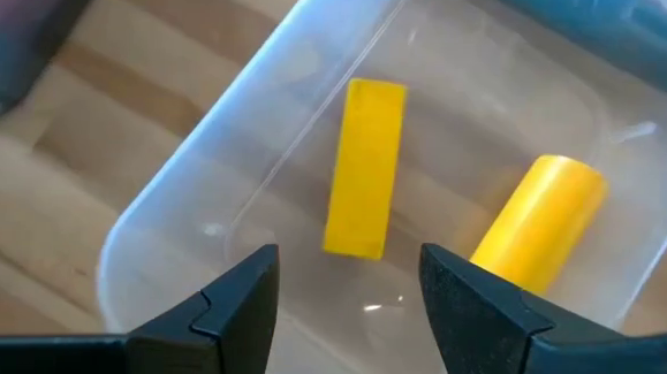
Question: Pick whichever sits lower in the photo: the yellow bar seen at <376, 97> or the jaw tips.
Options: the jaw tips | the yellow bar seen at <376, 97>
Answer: the jaw tips

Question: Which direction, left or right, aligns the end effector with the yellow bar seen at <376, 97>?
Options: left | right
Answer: right

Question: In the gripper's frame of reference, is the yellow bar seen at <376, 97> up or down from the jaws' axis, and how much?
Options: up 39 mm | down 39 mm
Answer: up 39 mm

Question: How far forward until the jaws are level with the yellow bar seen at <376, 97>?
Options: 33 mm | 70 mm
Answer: 70 mm

